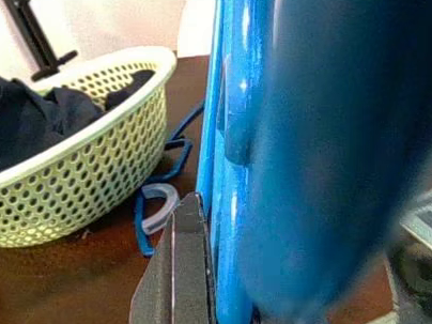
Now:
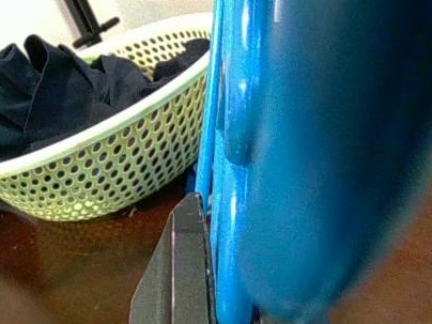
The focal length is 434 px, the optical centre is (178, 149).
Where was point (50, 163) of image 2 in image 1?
[3, 188]
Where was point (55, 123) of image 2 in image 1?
[9, 153]
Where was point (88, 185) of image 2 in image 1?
[40, 209]
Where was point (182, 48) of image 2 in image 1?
[130, 79]
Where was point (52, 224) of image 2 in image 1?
[7, 250]
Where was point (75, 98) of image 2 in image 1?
[29, 129]
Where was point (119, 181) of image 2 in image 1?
[70, 204]
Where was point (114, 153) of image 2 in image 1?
[64, 177]
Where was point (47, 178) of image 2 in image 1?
[0, 203]
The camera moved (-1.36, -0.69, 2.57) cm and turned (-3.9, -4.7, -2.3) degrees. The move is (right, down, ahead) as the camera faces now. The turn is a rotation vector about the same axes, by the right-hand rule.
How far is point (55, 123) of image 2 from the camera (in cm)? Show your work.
Match in image 1: (9, 153)
Lens distortion: small
With the camera's turn undone = (9, 153) rotated by (3.9, 4.7, 2.3) degrees = (49, 118)
Disparity in x = 49 - 55 = -6 px, too small to triangulate
Depth ≈ 46.6 cm
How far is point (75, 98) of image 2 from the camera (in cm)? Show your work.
Match in image 1: (29, 129)
Lens distortion: small
With the camera's turn undone = (29, 129) rotated by (3.9, 4.7, 2.3) degrees = (69, 95)
Disparity in x = 69 - 75 = -6 px, too small to triangulate
Depth ≈ 48.4 cm
